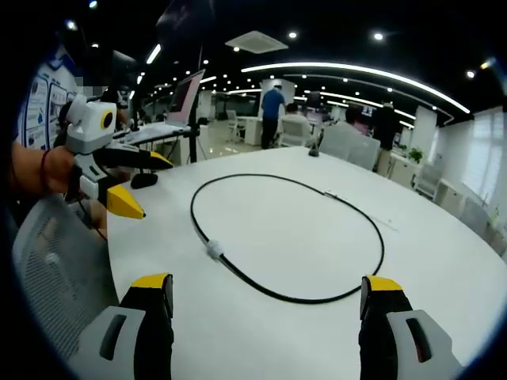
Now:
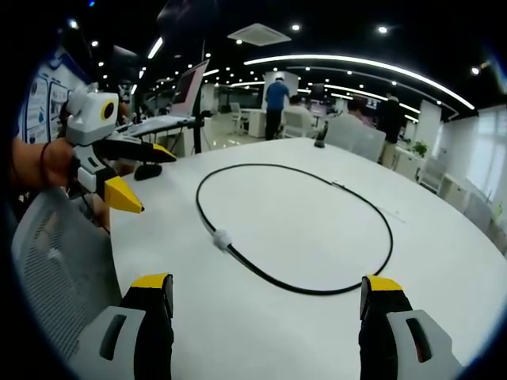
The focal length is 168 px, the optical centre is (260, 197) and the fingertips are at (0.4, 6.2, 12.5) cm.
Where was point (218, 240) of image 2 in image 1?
[211, 250]
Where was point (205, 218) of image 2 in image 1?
[199, 228]
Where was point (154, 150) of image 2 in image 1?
[152, 158]
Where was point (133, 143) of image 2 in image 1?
[131, 151]
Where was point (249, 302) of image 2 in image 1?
[241, 310]
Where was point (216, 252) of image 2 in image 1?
[209, 262]
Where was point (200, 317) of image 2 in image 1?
[196, 322]
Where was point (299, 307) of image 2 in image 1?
[291, 315]
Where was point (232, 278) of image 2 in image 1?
[225, 286]
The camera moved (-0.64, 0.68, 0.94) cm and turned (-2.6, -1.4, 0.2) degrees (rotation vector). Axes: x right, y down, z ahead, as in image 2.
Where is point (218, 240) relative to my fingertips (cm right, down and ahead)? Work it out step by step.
Same point in image 1: (211, 250)
Lens distortion: small
With the camera's turn undone = (211, 250) rotated by (2.6, 1.4, -0.2) degrees = (216, 242)
Parallax in x = 216 − 218 = -2 px, too small to triangulate
Estimated depth ≈ 25.7 cm
Right of the camera ≈ -6.8 cm
Down from the camera ≈ 6.9 cm
From the fingertips = (right, down, depth) − fingertips = (-6.8, 6.9, 25.7) − (0.4, 6.2, 12.5) = (-7.2, 0.7, 13.2) cm
Between the fingers? no
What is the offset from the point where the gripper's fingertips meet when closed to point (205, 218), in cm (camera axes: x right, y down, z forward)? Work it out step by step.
Same point in image 1: (199, 228)
Lens distortion: small
With the camera's turn undone = (199, 228) rotated by (2.6, 1.4, -0.2) degrees = (204, 220)
Parallax in y = 220 − 218 = 2 px, too small to triangulate
Estimated depth ≈ 30.4 cm
Right of the camera ≈ -10.5 cm
Down from the camera ≈ 4.0 cm
From the fingertips = (right, down, depth) − fingertips = (-10.5, 4.0, 30.4) − (0.4, 6.2, 12.5) = (-10.9, -2.2, 17.9) cm
Between the fingers? no
